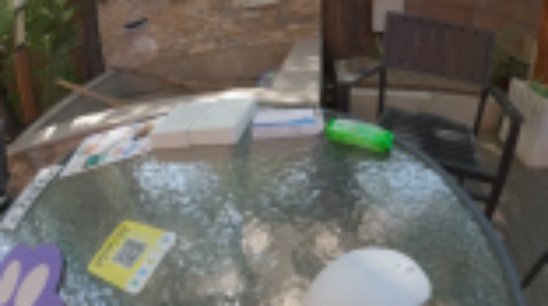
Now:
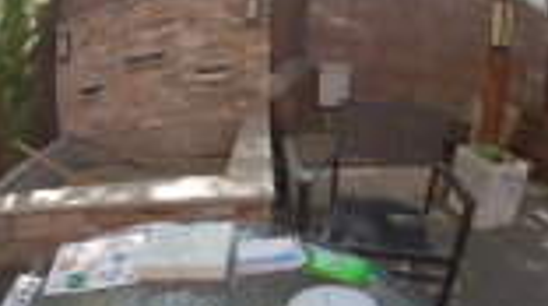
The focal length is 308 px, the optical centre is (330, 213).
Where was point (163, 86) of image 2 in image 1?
[211, 13]
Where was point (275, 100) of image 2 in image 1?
[327, 23]
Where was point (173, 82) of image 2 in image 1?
[222, 9]
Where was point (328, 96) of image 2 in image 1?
[382, 22]
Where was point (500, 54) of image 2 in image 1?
out of view
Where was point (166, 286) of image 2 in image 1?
[178, 154]
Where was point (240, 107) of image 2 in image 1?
[292, 30]
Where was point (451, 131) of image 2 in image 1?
[507, 67]
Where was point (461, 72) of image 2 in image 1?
[519, 11]
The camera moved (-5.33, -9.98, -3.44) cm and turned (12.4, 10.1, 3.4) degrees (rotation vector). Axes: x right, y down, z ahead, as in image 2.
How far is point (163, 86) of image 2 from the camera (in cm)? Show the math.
In image 1: (211, 13)
Lens distortion: too large to triangulate
Depth ≈ 254.1 cm
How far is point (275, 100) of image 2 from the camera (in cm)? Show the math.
In image 1: (327, 23)
Lens distortion: too large to triangulate
Depth ≈ 281.2 cm
